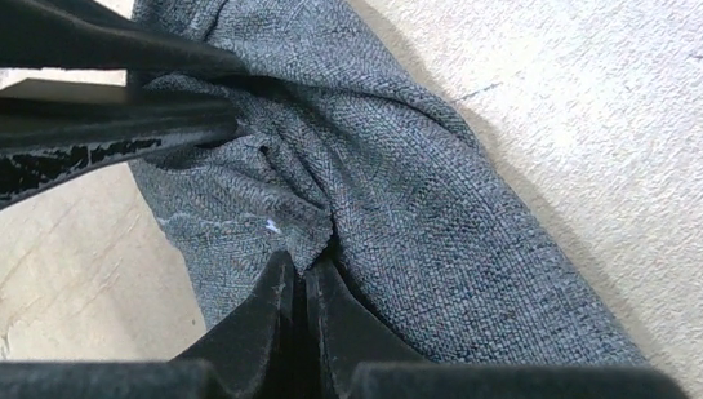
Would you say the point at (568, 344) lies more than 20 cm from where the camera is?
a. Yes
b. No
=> b
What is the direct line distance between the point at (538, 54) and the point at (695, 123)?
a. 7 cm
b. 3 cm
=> b
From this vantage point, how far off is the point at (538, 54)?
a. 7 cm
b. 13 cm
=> b
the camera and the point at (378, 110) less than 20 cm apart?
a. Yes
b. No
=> a
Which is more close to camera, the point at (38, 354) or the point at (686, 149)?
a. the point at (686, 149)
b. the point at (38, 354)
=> a
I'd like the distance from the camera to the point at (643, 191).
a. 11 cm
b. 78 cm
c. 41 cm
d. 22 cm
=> a
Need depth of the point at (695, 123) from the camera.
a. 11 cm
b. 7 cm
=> a
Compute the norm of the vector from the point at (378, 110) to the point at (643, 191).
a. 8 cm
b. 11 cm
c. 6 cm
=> c
